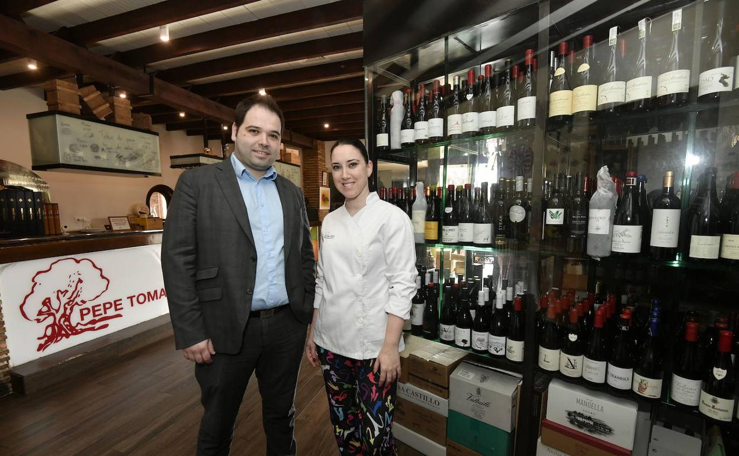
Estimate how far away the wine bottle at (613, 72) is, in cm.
125.0
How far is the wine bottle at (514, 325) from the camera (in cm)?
158.0
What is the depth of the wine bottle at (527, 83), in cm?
143.2
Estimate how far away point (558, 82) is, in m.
1.362
